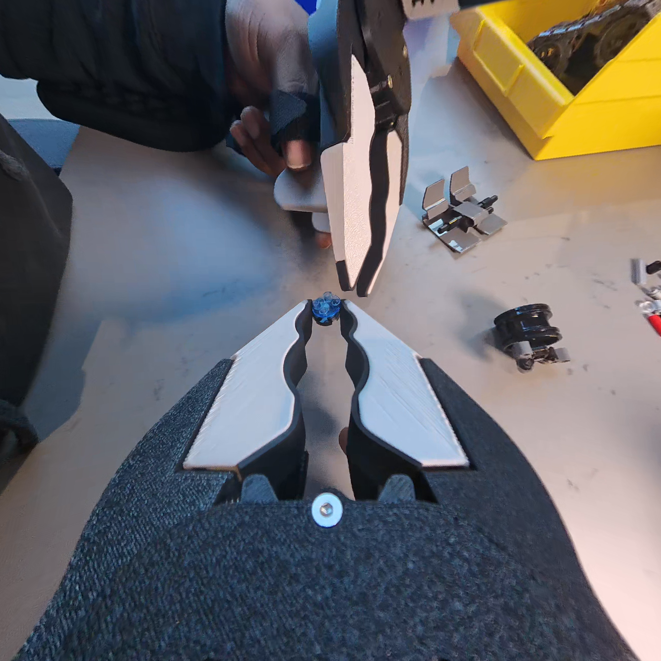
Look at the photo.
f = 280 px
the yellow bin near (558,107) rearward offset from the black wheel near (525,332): 0.05 metres.
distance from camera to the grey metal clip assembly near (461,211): 0.21 metres.
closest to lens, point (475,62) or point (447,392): Point (447,392).
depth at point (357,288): 0.16 metres.
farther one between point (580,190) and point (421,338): Point (580,190).
